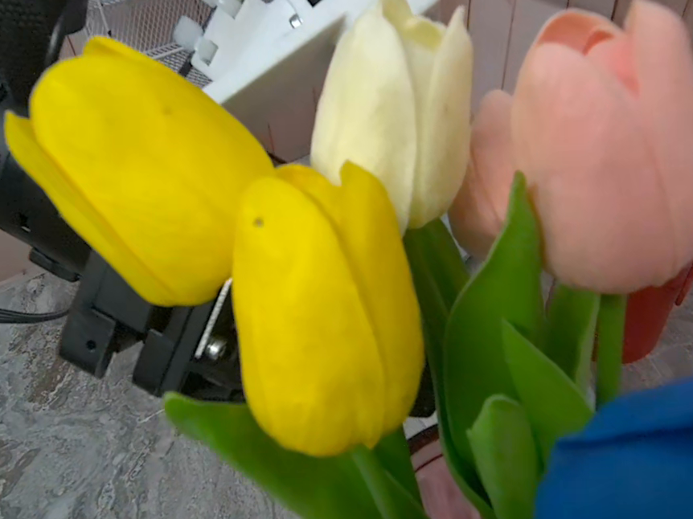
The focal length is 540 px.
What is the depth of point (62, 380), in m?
0.458
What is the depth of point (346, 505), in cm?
10.7
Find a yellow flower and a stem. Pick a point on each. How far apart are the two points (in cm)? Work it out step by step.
Yellow flower: at (144, 163), depth: about 9.1 cm
Stem: at (610, 314), depth: about 10.1 cm
Difference across the image: about 8.6 cm
Depth difference = 10.1 - 9.1 = 1.0 cm
Distance = sqrt(difference across the image^2 + depth difference^2) = sqrt(8.6^2 + 1.0^2) = 8.7 cm
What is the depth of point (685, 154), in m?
0.081
